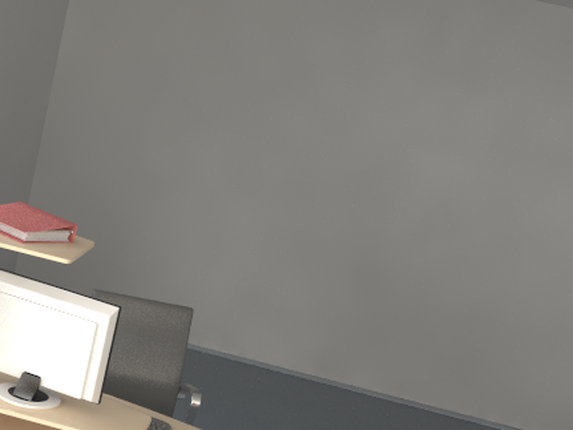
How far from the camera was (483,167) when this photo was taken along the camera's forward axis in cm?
846

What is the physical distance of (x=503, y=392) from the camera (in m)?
8.66

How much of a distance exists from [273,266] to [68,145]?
1.75 meters

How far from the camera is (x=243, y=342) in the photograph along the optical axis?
8732mm

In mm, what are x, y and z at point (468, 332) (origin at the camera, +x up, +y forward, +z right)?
(-840, 8621, 1297)

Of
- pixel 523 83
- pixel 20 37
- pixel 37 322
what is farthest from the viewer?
pixel 523 83

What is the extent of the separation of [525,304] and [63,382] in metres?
4.99

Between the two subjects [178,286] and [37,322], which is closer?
[37,322]

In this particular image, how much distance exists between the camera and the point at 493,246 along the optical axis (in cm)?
853

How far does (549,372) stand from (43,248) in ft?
17.6

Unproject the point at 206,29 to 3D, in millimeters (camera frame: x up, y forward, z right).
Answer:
(1326, 8447, -575)

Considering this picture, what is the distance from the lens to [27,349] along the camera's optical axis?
428 centimetres

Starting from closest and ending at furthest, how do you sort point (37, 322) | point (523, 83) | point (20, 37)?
1. point (37, 322)
2. point (20, 37)
3. point (523, 83)

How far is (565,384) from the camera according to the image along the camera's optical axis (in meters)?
8.63

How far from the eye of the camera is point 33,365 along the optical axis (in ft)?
14.1

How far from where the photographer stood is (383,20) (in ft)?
27.4

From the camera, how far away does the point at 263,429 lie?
24.2 ft

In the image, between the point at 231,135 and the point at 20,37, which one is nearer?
the point at 20,37

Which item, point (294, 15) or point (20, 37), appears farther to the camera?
point (294, 15)

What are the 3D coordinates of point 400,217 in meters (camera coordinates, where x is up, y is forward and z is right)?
(-0.02, 8.54, 0.81)

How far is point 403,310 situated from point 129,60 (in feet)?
8.81

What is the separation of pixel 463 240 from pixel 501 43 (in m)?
1.40

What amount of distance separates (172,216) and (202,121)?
73cm
